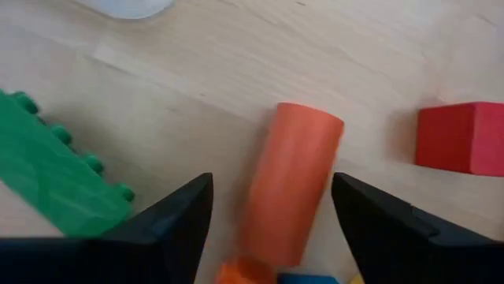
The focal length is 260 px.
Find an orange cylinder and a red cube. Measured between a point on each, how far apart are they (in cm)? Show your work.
Orange cylinder: at (293, 185), depth ~ 9.5 cm
Red cube: at (462, 138), depth ~ 10.5 cm
Offset across the image ~ 7.5 cm
Depth offset = 10.5 - 9.5 = 1.0 cm
Distance = sqrt(offset across the image**2 + depth offset**2) = sqrt(7.5**2 + 1.0**2) = 7.6 cm
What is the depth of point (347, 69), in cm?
12.3
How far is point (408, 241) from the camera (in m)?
0.059
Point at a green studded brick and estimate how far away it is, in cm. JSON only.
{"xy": [54, 170], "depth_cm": 8.6}
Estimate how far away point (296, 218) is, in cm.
9.5
